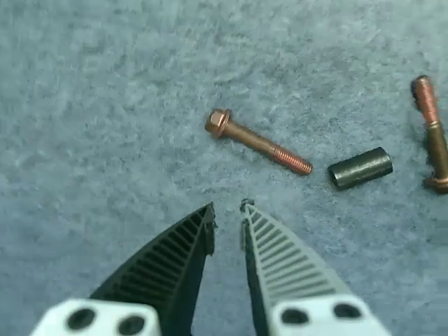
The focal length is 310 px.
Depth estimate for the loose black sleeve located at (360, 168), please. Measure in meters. Roughly 0.199 m from the viewpoint.
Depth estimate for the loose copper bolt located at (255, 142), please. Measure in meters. Roughly 0.201 m from the viewpoint.
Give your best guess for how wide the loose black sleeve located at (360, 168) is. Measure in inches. It measures about 0.7 in.
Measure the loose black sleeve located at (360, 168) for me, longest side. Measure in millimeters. I make the loose black sleeve located at (360, 168) about 37 mm.
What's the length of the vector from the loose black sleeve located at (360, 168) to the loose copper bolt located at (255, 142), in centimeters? That's roughly 6.8 cm.
